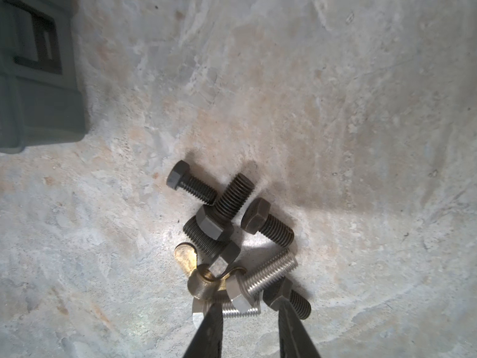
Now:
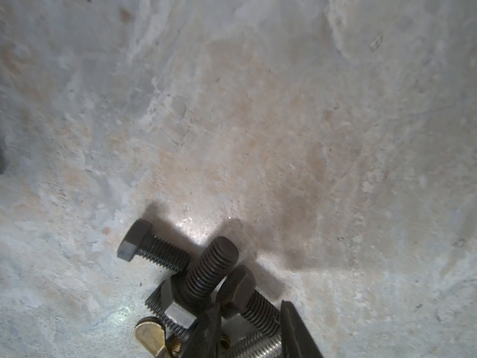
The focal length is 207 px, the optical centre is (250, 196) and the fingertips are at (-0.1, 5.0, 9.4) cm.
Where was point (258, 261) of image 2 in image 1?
[270, 197]
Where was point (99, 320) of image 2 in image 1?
[144, 255]
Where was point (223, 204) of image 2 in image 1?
[243, 148]
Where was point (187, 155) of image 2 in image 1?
[217, 111]
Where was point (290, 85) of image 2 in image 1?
[290, 54]
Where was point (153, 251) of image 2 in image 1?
[190, 184]
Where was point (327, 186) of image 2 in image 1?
[321, 129]
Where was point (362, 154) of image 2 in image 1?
[346, 102]
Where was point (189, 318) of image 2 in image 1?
[218, 229]
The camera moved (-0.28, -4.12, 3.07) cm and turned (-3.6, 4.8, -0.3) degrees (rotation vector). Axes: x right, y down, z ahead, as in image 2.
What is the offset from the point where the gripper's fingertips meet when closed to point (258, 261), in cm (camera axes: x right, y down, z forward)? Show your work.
Same point in image 1: (270, 197)
Lens distortion: small
With the camera's turn undone = (270, 197) rotated by (3.6, -4.8, 0.3) degrees = (253, 184)
Parallax in y = 184 - 261 = -77 px
Pixels from centre = 184 - 196 = -12 px
Depth = (focal length × move down - pixels from centre × move ahead) / parallax = (207 × (-4.12) - (-12) × 3.07) / (-77) = (-852.84 - (-36.84)) / (-77) = -816 / (-77) = 10.6 cm
Right of the camera ≈ 0.4 cm
Down from the camera ≈ 3.1 cm
From the fingertips = (right, down, depth) - fingertips = (0.4, 3.1, 10.6) - (-0.1, 5.0, 9.4) = (0.5, -1.9, 1.2) cm
Between the fingers? no
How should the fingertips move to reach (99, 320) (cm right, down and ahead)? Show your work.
Same point in image 1: (144, 255)
Lens distortion: small
With the camera's turn undone = (144, 255) rotated by (3.6, -4.8, 0.3) degrees = (123, 243)
Parallax in y = 243 - 320 = -77 px
Pixels from centre = 243 - 196 = 47 px
Depth = (focal length × move down - pixels from centre × move ahead) / parallax = (207 × (-4.12) - 47 × 3.07) / (-77) = (-852.84 - 144.29) / (-77) = -997.13 / (-77) = 12.9 cm
Right of the camera ≈ -9.5 cm
Down from the camera ≈ 7.2 cm
From the fingertips = (right, down, depth) - fingertips = (-9.5, 7.2, 12.9) - (-0.1, 5.0, 9.4) = (-9.4, 2.2, 3.5) cm
Between the fingers? no
